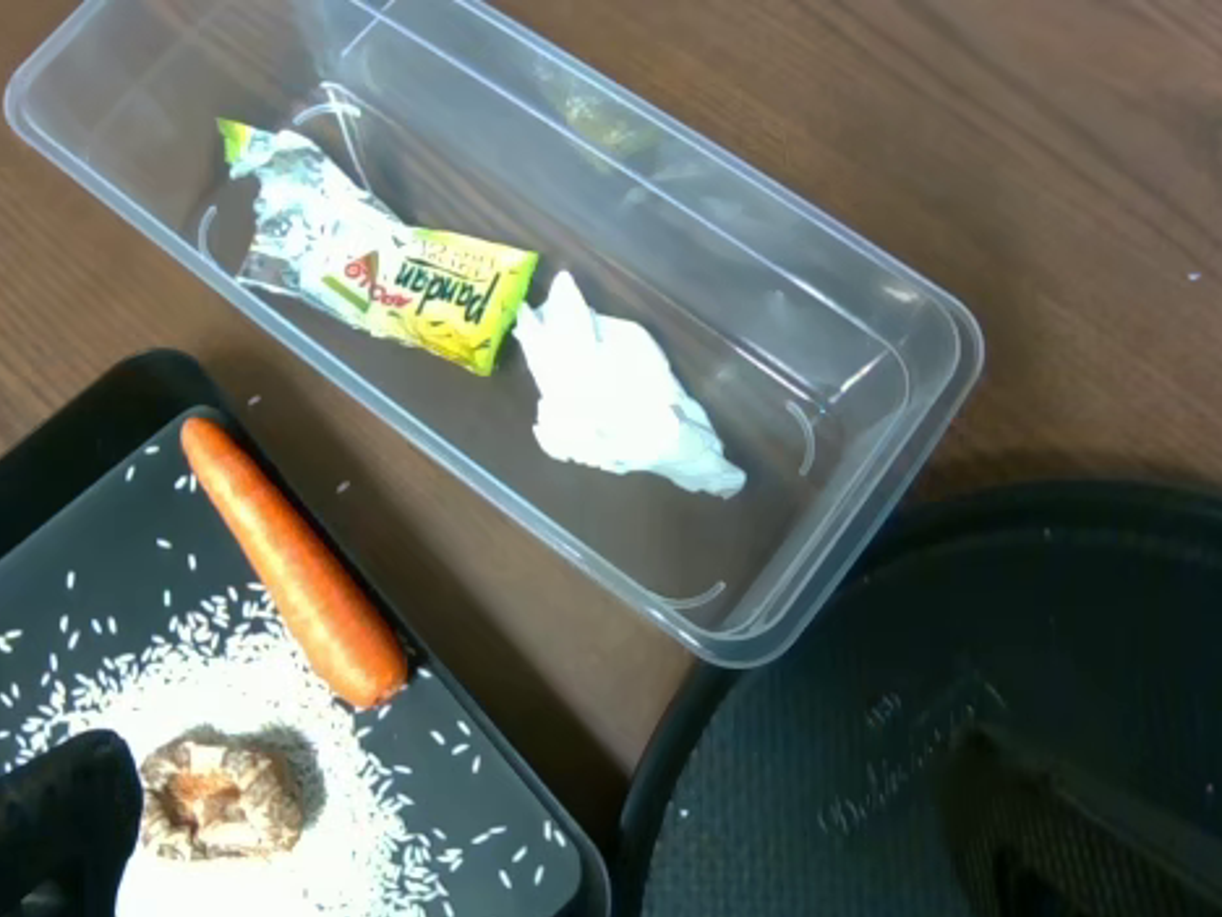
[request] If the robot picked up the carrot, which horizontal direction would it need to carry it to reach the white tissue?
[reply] Right
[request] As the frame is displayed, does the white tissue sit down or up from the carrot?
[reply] Up
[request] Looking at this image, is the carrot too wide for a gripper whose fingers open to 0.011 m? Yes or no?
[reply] Yes
